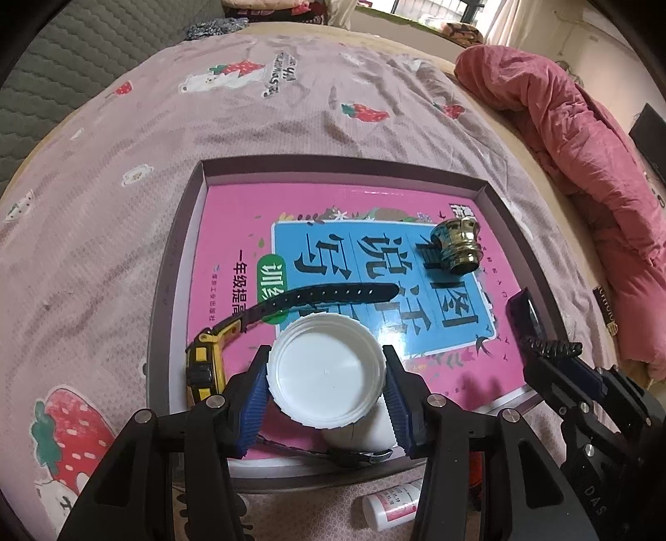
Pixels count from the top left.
I'm trying to figure out how much farther back the shallow grey tray at pixel column 175, row 266 is than the round white plastic lid at pixel column 329, row 371. Any idea?
Roughly 3.6 centimeters.
What's the distance to the pink book at pixel column 233, row 250 from the camera position?
Somewhere near 17.3 centimeters.
Estimate depth: the strawberry-print sheet at pixel column 250, row 125.
24.8 centimeters.
The brass cap at pixel column 456, row 246 is how far from the camera?
It's 17.3 centimeters away.
Compare the yellow-and-black watch at pixel column 333, row 296 with pixel column 349, row 224: which one is closer to the camera?
I'd say the yellow-and-black watch at pixel column 333, row 296.
What distance is pixel column 228, row 183 from the camera at?
20.1 centimeters or so.
